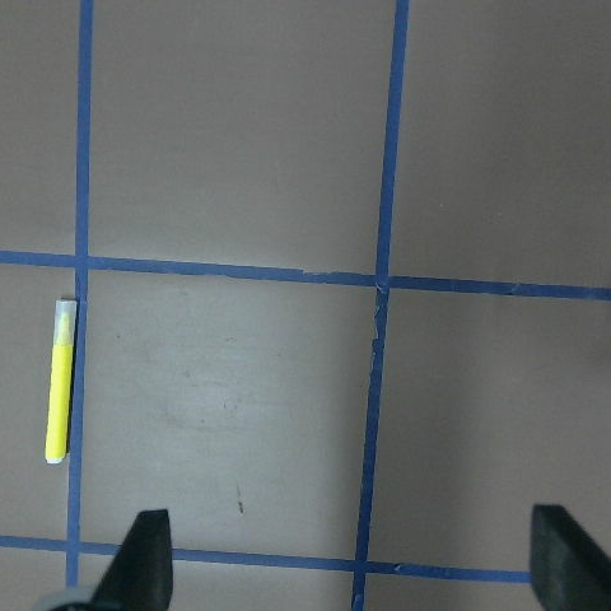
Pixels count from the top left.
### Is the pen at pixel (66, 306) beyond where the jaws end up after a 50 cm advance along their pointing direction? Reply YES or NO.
NO

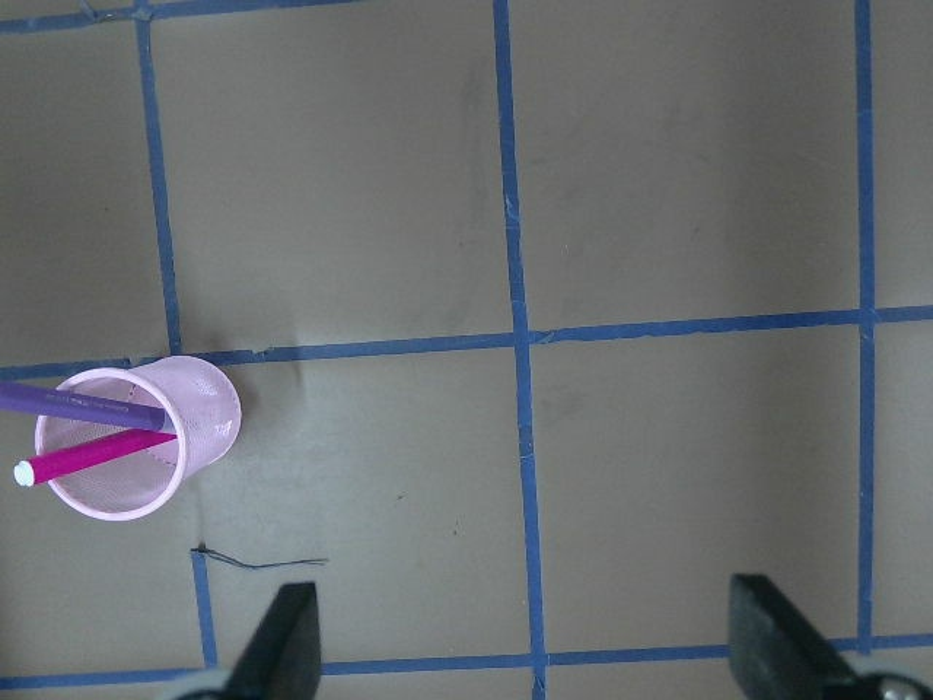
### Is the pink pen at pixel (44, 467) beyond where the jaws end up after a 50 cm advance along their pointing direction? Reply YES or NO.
NO

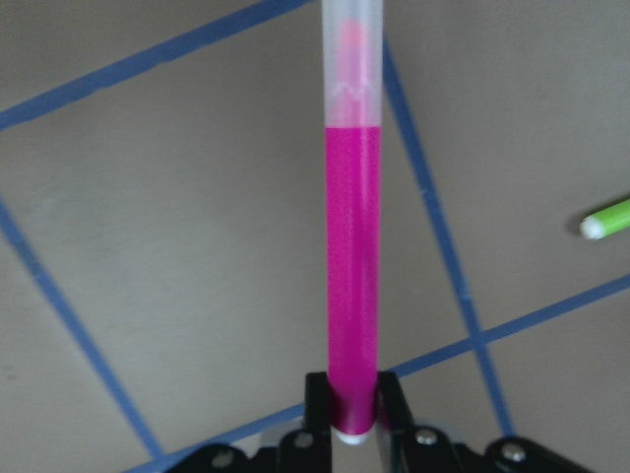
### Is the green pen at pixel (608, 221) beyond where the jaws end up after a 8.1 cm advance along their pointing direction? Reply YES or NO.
YES

